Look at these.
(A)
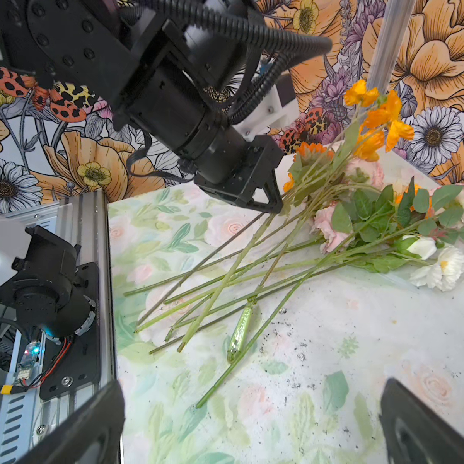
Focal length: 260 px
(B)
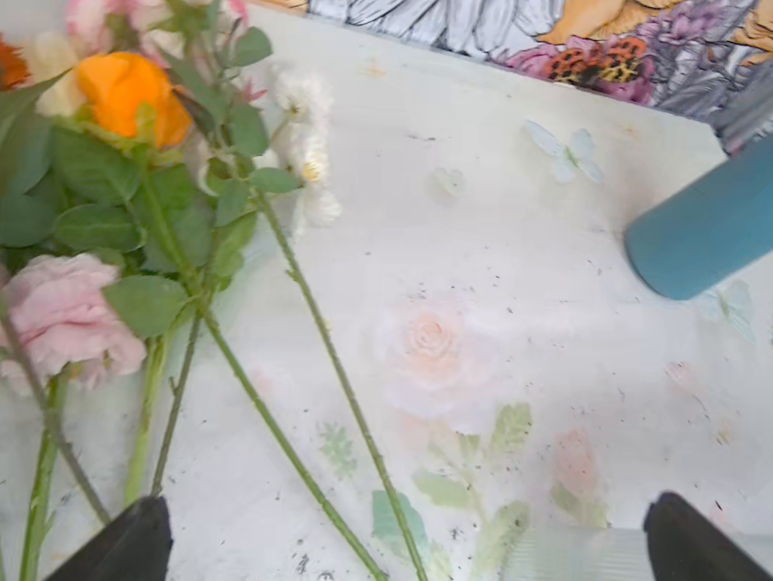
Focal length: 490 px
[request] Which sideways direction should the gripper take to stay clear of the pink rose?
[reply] right
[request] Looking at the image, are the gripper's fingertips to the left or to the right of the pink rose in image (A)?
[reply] left
